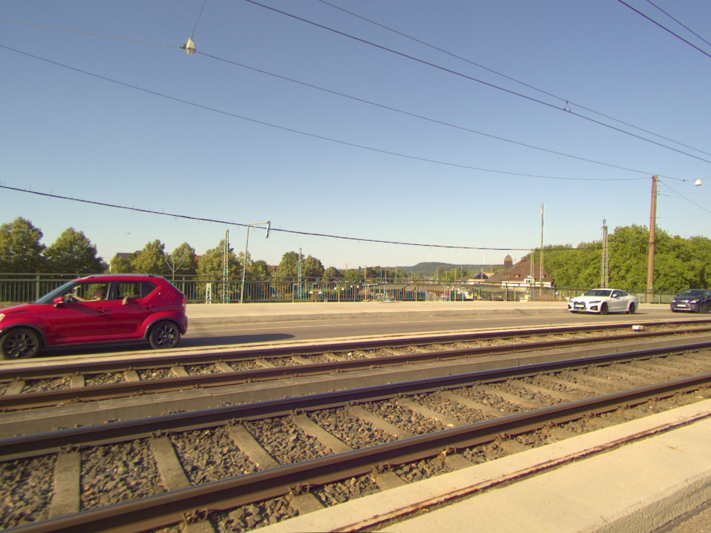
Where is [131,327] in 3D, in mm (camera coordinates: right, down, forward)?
(-4511, 1171, 8674)

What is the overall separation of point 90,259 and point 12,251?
11.6 meters

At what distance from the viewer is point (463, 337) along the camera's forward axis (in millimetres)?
10126

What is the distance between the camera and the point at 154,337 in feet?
29.1

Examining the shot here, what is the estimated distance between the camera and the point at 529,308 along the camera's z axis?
23906 mm

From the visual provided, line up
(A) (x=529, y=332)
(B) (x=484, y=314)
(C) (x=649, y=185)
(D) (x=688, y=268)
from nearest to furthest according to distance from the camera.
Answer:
1. (A) (x=529, y=332)
2. (B) (x=484, y=314)
3. (C) (x=649, y=185)
4. (D) (x=688, y=268)

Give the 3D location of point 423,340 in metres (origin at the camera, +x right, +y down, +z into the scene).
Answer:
(1.46, 1.54, 9.48)

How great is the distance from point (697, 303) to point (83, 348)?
36366mm

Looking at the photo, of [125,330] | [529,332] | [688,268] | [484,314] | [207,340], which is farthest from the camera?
[688,268]

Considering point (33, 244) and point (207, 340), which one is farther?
point (33, 244)

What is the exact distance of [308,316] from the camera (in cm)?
1677

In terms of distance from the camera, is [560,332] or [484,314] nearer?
[560,332]

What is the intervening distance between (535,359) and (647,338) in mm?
3893

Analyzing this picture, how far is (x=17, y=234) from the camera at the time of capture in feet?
196

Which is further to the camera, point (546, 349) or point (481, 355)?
point (546, 349)

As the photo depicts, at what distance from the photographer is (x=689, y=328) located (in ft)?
41.7

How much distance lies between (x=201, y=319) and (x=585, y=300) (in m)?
21.5

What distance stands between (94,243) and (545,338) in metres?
76.8

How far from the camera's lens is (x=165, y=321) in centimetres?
898

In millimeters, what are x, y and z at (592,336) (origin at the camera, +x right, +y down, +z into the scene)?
(5523, 1586, 10346)

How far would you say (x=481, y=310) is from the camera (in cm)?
2162

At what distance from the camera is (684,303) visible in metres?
30.5

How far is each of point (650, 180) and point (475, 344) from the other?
41.1 meters
